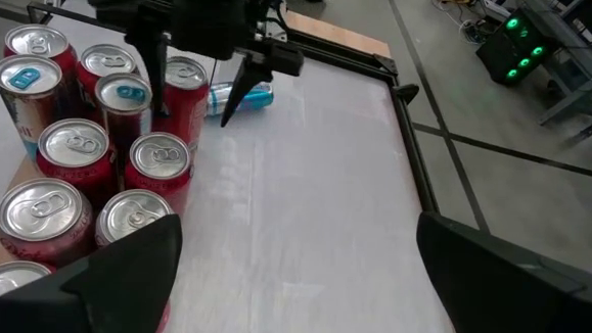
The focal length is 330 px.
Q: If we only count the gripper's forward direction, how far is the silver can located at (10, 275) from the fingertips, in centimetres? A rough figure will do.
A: Something like 9 cm.
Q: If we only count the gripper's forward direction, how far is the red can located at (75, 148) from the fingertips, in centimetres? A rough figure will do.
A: Something like 18 cm.
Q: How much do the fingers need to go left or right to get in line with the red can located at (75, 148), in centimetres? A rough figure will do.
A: 17 cm left or so.
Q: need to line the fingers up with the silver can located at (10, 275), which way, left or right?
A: Left, I think.
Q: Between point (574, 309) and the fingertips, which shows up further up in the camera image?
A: The fingertips are further up in the camera image.
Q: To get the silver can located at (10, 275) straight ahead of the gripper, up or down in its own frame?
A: Go down.
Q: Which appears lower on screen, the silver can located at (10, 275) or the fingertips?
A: In the picture, the silver can located at (10, 275) appears lower than the fingertips.
